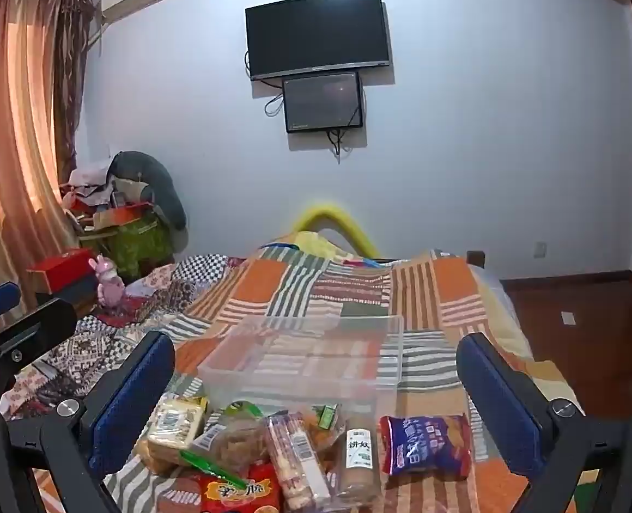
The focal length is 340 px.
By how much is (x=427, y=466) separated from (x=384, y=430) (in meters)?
0.07

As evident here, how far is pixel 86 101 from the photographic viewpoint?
1828 millimetres

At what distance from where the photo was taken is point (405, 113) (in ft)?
5.16

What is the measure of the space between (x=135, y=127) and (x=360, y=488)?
2.25 meters

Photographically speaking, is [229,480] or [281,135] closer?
[229,480]

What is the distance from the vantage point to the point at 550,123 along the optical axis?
4.664ft

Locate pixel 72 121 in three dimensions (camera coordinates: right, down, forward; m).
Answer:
(-1.678, -0.909, 1.730)

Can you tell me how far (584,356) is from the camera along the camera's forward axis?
1106 mm

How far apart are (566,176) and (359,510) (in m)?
1.99

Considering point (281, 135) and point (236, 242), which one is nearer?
point (281, 135)

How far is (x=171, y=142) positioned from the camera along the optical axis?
6.020 feet

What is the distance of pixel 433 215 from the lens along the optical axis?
173.2 cm

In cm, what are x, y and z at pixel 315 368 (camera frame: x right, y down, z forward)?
(0.0, 17.4, 50.6)

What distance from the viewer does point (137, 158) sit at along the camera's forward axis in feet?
5.79

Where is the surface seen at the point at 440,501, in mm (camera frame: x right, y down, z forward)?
(115, 230, 236)

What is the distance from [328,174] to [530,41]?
1415mm

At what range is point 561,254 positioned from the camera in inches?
65.37

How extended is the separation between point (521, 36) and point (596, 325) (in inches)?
62.83

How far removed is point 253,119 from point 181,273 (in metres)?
0.94

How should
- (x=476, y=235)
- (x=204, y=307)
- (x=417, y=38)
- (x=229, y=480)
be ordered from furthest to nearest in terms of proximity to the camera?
(x=476, y=235), (x=417, y=38), (x=204, y=307), (x=229, y=480)

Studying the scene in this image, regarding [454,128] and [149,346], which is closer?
[149,346]

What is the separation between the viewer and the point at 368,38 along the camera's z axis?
1.41 m

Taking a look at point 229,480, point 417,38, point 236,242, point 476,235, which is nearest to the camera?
point 229,480
